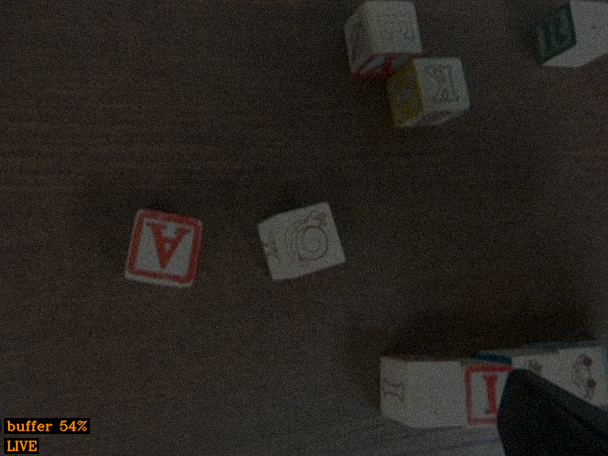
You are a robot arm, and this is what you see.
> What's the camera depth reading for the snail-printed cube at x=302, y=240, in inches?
approximately 9.7 in
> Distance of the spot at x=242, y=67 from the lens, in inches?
approximately 11.1 in
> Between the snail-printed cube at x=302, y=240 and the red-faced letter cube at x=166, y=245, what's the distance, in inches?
approximately 2.5 in
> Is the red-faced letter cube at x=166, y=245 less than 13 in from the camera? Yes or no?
yes
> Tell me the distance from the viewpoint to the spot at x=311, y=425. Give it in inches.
approximately 10.5 in
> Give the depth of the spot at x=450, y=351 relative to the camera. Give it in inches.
approximately 11.8 in
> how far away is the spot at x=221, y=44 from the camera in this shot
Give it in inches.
approximately 11.0 in
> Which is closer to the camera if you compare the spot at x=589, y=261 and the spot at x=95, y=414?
the spot at x=95, y=414
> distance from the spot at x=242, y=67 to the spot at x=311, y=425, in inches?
approximately 7.7 in
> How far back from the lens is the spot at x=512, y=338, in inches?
approximately 12.4 in
